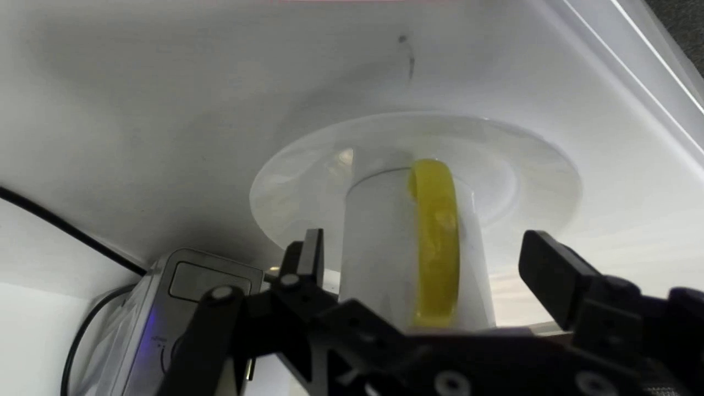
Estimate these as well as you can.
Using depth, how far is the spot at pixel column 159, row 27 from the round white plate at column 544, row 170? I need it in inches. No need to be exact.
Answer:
Roughly 7 inches in a straight line.
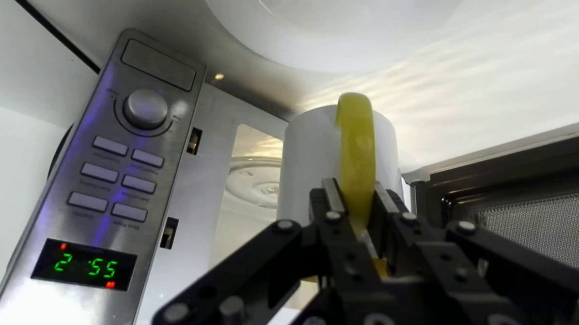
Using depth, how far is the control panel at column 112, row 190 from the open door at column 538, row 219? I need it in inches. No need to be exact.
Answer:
Roughly 17 inches in a straight line.
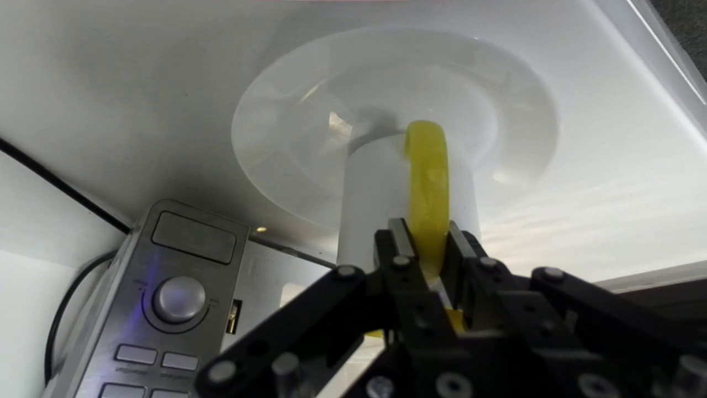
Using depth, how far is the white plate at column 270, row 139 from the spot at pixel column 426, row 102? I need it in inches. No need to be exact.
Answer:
Roughly 4 inches in a straight line.
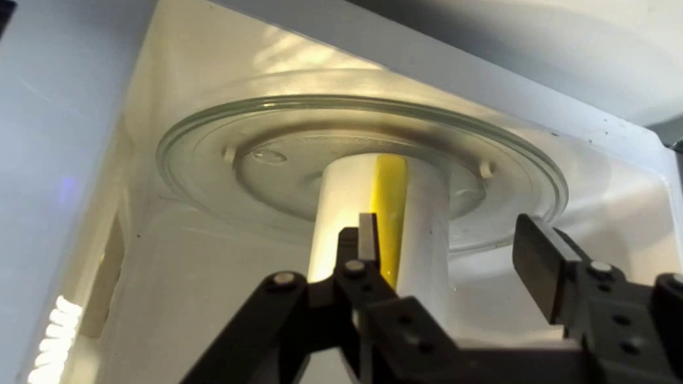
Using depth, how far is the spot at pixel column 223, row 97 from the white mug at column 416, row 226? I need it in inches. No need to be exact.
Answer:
Roughly 5 inches in a straight line.
